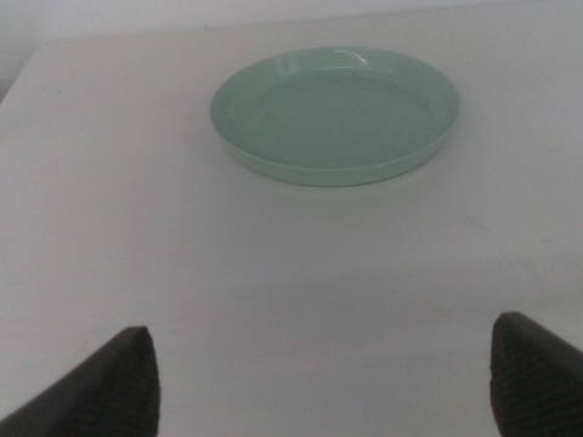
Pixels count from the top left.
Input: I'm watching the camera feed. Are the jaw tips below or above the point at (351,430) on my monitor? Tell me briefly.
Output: In the shot, the jaw tips are above the point at (351,430).
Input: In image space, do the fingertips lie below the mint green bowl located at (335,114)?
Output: Yes.
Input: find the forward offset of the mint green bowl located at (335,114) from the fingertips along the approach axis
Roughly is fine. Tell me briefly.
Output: Still 0.33 meters.
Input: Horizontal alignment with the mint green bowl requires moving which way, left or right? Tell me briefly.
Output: Right, as far as I can tell.
